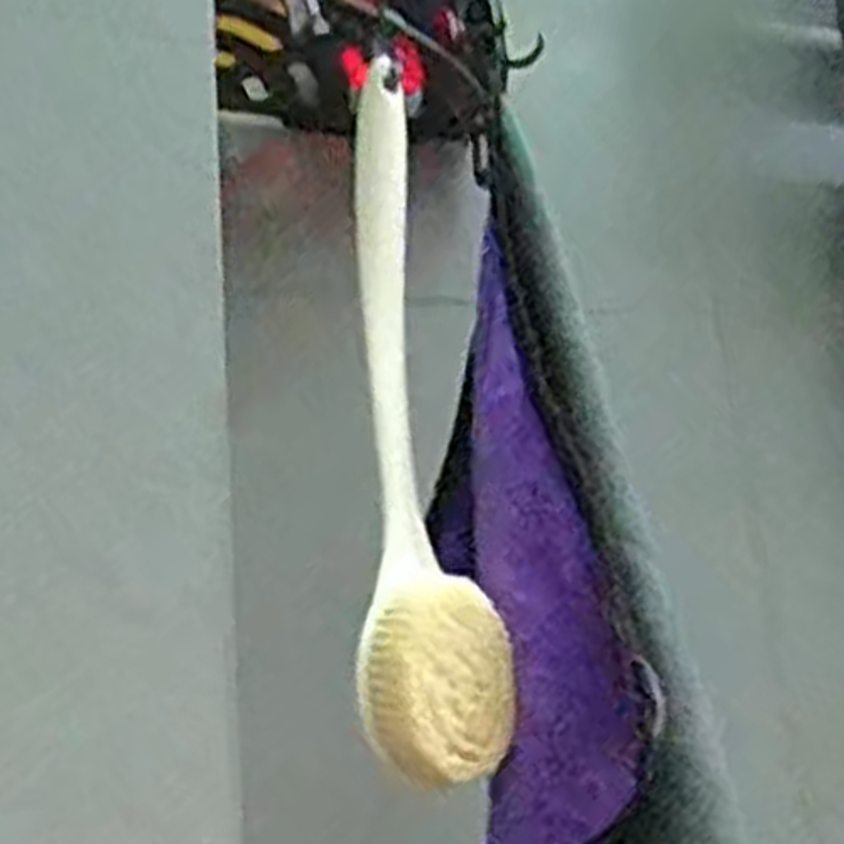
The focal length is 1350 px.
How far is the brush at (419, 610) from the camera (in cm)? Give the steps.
Edge pixels: (373, 59), (447, 786)
Actual size across the line of sight ≈ 32.8 cm
Size in the image = √((447 − 373)² + (786 − 59)²) = 731 px
Depth = focal length × actual size ÷ size in the image = 1350 × 32.8 ÷ 731 = 60.6 cm
